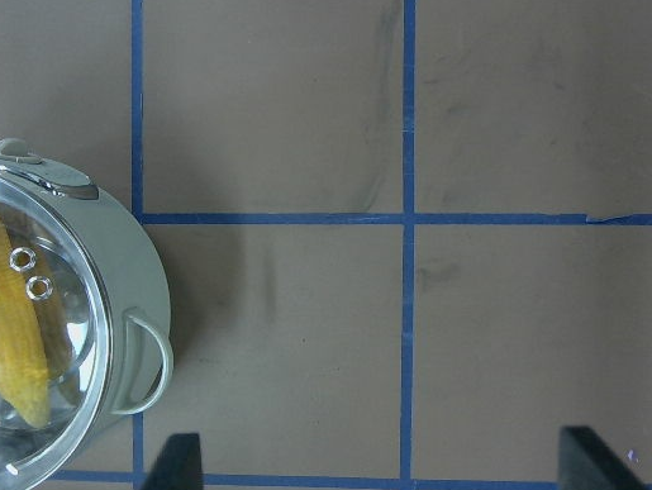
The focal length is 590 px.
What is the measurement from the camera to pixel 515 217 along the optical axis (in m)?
0.509

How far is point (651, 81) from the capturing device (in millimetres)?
492

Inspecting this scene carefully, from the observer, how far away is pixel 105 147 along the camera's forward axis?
0.529 m

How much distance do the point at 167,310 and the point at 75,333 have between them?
0.075 meters

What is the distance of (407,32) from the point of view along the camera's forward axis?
50.3 cm

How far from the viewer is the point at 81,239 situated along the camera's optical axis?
0.401 meters

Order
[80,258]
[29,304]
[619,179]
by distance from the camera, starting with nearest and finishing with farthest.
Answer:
[80,258] → [29,304] → [619,179]

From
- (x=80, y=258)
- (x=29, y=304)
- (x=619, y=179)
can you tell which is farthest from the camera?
(x=619, y=179)

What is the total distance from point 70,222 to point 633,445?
499 mm

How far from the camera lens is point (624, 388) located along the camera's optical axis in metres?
0.513

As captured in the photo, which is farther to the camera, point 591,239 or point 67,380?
point 591,239

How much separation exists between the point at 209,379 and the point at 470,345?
23.7 cm

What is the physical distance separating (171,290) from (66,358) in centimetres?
10.2

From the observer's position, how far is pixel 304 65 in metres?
0.511

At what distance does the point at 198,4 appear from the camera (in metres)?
0.513

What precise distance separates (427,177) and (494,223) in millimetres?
71

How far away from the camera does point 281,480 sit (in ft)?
1.776

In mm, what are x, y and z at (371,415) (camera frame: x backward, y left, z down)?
(-531, -41, 153)

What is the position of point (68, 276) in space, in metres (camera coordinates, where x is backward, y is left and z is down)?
(-0.488, 0.212, 0.026)

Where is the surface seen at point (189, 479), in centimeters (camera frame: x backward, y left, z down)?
(-13.6, 3.1, 5.3)

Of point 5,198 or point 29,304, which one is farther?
point 29,304

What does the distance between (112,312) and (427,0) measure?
361mm

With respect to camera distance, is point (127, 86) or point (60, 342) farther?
point (127, 86)
